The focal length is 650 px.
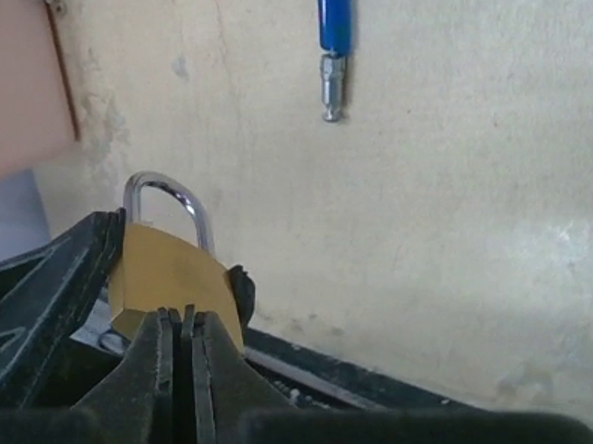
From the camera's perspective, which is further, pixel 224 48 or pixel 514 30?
pixel 224 48

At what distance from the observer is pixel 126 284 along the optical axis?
153 mm

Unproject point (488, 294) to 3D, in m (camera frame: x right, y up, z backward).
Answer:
(0.080, -0.031, -0.296)

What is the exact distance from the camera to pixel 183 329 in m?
0.12

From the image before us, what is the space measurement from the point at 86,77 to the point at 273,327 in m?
0.26

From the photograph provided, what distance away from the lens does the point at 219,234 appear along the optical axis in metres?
0.44

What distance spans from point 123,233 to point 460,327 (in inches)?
7.76

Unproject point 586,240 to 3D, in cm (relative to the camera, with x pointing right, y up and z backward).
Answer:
(10.4, -0.6, -25.5)

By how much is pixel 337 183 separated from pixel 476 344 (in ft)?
0.33

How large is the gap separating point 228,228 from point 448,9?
0.702 ft

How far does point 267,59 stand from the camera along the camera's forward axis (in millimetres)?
346

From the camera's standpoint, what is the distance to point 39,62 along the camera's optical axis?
1.664 feet

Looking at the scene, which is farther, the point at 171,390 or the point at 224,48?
the point at 224,48

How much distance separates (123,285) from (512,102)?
0.17m

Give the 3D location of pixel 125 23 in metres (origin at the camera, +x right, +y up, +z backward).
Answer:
(-0.119, 0.138, -0.436)

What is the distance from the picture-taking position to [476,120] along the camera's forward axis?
0.27 meters

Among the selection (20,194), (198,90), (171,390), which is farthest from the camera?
(20,194)

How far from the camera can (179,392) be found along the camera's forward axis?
0.09 meters

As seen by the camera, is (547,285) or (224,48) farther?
(224,48)

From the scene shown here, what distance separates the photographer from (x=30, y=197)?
28.38 inches

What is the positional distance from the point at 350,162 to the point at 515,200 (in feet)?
0.28

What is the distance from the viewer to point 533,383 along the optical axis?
0.29 m

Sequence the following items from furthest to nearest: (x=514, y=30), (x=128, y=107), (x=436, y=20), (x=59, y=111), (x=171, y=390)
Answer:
(x=59, y=111)
(x=128, y=107)
(x=436, y=20)
(x=514, y=30)
(x=171, y=390)
